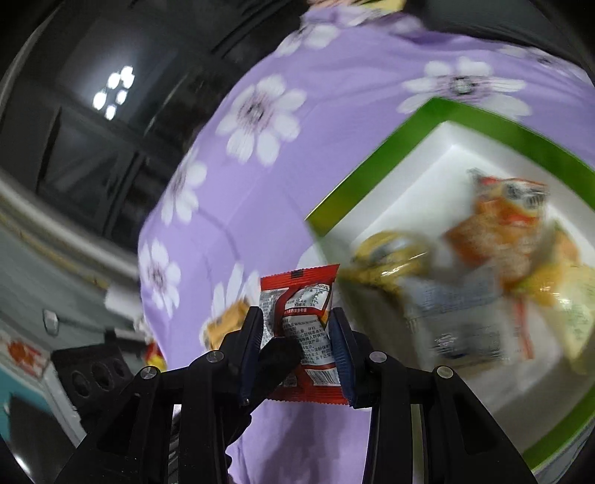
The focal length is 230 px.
nearer item, the spot at pixel <493, 271> vs the spot at pixel <138, 301>:
The spot at pixel <493, 271>
the spot at pixel <138, 301> ↔ the spot at pixel <235, 113> distance:
113.4 centimetres
farther from viewpoint the spot at pixel <400, 375> vs the spot at pixel <381, 279>:
The spot at pixel <381, 279>
the spot at pixel <235, 113> compared to the spot at pixel <181, 194>, nearer:
The spot at pixel <235, 113>
distance camera to the spot at pixel <128, 211>:
111.6 centimetres
